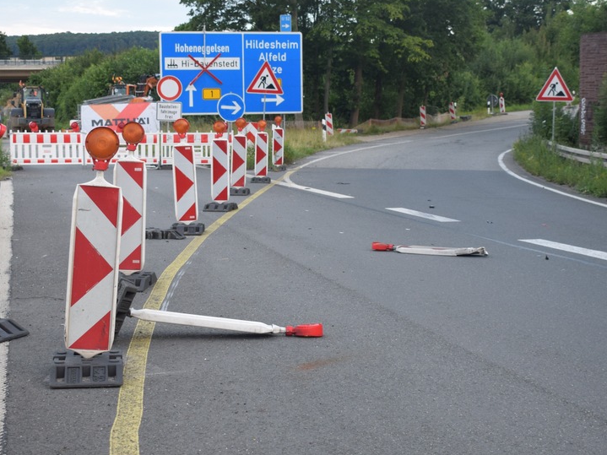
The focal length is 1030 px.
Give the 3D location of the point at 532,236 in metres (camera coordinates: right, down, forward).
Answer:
(2.84, 0.12, 12.81)

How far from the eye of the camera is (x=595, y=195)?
19.0 meters

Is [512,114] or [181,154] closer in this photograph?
[181,154]

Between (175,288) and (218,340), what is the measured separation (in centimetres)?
202

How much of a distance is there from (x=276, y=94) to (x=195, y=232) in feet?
72.6

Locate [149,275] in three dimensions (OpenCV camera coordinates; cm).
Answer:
(-136, 42, 910)

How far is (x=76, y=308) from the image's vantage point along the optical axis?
5.96 m

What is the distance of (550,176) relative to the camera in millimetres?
22843

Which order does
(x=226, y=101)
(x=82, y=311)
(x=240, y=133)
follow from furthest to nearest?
(x=226, y=101), (x=240, y=133), (x=82, y=311)

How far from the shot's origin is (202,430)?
16.2 feet

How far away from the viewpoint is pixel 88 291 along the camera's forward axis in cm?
600

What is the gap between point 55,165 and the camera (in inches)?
1118

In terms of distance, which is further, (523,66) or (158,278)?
(523,66)

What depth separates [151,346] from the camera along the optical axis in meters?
6.69

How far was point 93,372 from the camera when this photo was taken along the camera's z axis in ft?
19.0

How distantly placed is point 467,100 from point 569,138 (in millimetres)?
44251

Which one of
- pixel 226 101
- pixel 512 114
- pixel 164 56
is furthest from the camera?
pixel 512 114

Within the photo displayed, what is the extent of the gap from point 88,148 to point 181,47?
3138 centimetres

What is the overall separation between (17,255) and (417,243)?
4.51 meters

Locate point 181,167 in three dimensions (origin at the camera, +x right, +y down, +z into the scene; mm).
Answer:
(-1514, -745, 12923)

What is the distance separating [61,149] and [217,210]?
1554cm

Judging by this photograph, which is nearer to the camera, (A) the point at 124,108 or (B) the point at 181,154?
(B) the point at 181,154

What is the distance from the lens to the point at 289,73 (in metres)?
36.9
